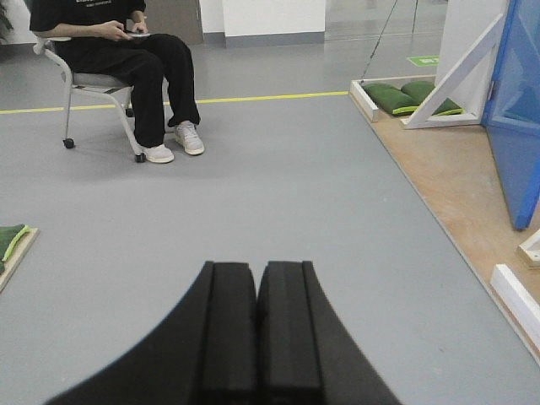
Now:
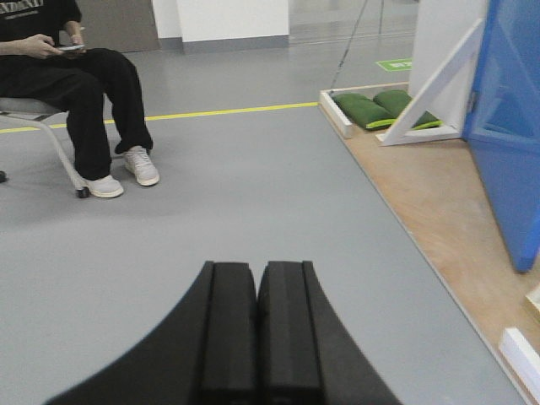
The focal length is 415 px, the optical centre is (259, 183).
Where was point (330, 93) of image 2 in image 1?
[360, 82]
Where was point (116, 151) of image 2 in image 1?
[169, 124]
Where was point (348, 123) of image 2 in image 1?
[375, 108]
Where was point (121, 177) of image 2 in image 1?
[171, 148]
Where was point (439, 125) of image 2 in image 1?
[460, 112]
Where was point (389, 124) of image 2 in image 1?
[413, 110]
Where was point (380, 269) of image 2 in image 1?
[394, 224]
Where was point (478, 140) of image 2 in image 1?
[496, 126]
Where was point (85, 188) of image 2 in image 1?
[142, 154]
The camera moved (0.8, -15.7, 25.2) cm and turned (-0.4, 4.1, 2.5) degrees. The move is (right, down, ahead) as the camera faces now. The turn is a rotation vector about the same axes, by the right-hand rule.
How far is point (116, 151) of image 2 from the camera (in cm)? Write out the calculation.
Match in image 1: (169, 124)
Lens distortion: small
Corrected for the turn = (169, 124) rotated by (0.4, -4.1, -2.5) degrees = (135, 125)
Parallax in y = 125 - 151 = -26 px
Pixels from centre = 125 - 183 = -58 px
Depth = (focal length × move down - pixels from centre × move ahead) / parallax = (415 × (-15.7) - (-58) × 25.2) / (-26) = (-6515.5 - (-1461.6)) / (-26) = -5053.9 / (-26) = 194.4 cm
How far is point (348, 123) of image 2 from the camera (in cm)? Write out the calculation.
Match in image 1: (375, 108)
Lens distortion: small
Corrected for the turn = (375, 108) rotated by (0.4, -4.1, -2.5) degrees = (340, 102)
Parallax in y = 102 - 123 = -21 px
Pixels from centre = 102 - 183 = -81 px
Depth = (focal length × move down - pixels from centre × move ahead) / parallax = (415 × (-15.7) - (-81) × 25.2) / (-21) = (-6515.5 - (-2041.2)) / (-21) = -4474.3 / (-21) = 213.1 cm
